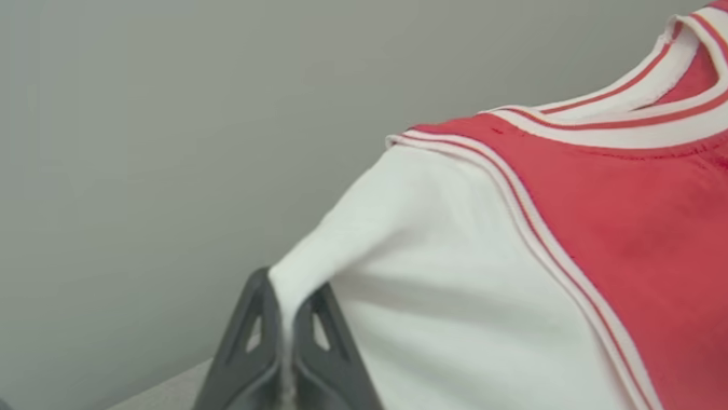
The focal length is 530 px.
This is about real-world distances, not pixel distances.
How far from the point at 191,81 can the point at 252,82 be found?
0.06 m

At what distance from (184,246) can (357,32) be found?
11.40 inches

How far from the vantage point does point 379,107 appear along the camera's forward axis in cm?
60.3

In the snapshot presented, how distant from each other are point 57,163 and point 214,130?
0.15 metres

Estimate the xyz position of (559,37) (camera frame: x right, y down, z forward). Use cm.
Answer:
(22.3, -19.5, 68.0)

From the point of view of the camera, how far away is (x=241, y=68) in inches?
19.82

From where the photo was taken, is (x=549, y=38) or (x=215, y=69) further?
(x=549, y=38)

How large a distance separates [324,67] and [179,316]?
0.34 metres

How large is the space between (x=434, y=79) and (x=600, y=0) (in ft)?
0.74

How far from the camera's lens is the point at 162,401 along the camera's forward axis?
367mm

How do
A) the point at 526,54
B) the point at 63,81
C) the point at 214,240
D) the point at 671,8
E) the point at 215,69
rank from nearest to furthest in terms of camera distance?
the point at 63,81 < the point at 215,69 < the point at 214,240 < the point at 526,54 < the point at 671,8

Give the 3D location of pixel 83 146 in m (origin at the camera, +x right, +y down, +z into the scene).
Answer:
(-0.262, -0.058, 0.461)

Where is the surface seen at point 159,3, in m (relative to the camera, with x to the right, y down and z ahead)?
(-0.175, -0.174, 0.439)

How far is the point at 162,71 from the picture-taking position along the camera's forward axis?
467 millimetres

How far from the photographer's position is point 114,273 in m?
0.54

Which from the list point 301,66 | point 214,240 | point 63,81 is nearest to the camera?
point 63,81

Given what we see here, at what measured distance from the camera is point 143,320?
0.59 metres

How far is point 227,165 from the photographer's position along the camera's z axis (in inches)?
21.42

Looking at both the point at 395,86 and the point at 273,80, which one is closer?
the point at 273,80

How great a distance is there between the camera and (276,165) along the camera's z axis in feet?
1.88

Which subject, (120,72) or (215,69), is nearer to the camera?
(120,72)

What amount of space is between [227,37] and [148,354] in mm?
393

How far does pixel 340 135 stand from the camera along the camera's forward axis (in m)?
0.59
